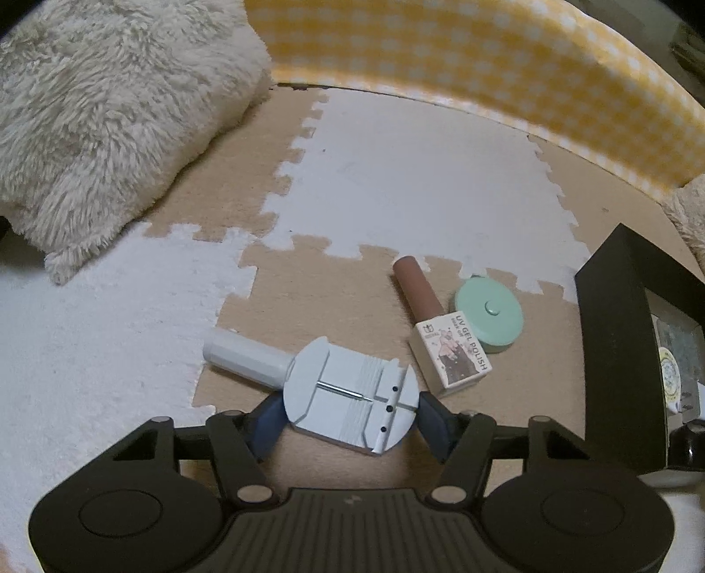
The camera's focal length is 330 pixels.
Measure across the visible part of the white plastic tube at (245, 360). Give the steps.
Real span ≈ 1.9 cm
Opposite edges: (240, 375), (253, 340)
Span in pixels = √((253 − 240)² + (375 − 340)²) = 37 px
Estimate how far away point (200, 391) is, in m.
0.16
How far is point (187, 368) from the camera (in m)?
0.17
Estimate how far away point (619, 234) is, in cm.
17.3
